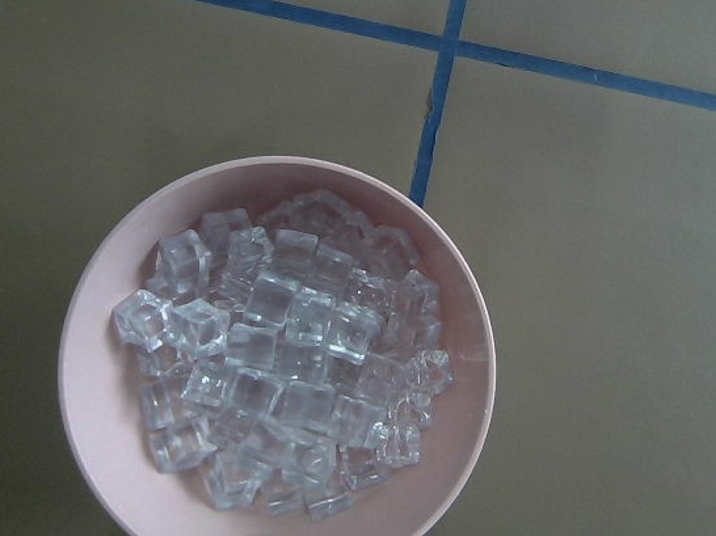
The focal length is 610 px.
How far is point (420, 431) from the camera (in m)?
0.338
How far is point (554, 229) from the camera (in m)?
0.384
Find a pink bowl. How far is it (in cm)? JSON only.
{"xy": [151, 503], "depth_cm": 30.1}
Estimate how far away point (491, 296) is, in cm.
38.2
